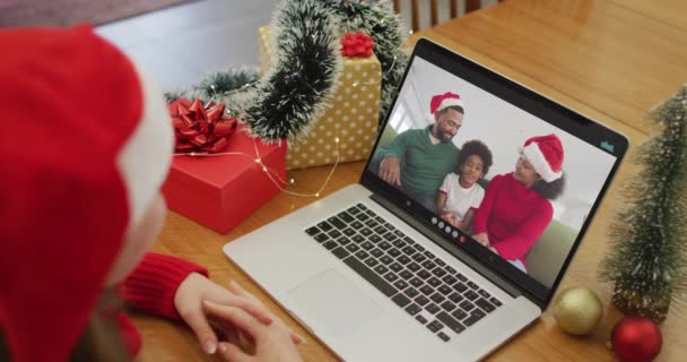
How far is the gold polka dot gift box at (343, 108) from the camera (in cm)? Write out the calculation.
Opposite edges: (261, 27), (366, 158)
True span ≈ 25.2 cm
Span in the image = sqrt((366 - 261)^2 + (158 - 27)^2) = 168 px
Focal length ≈ 720 px
Distance = focal length * true span / span in the image = 720 * 25.2 / 168 = 108.0 cm
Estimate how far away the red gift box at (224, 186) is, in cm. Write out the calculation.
Opposite edges: (173, 158), (276, 195)
True span ≈ 14.9 cm
Span in the image = sqrt((276 - 173)^2 + (195 - 158)^2) = 109 px
Distance = focal length * true span / span in the image = 720 * 14.9 / 109 = 98.4 cm
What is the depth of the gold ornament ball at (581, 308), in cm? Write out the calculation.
Opposite edges: (553, 311), (603, 311)
True span ≈ 5.7 cm
Span in the image = 603 - 553 = 50 px
Distance = focal length * true span / span in the image = 720 * 5.7 / 50 = 82.1 cm
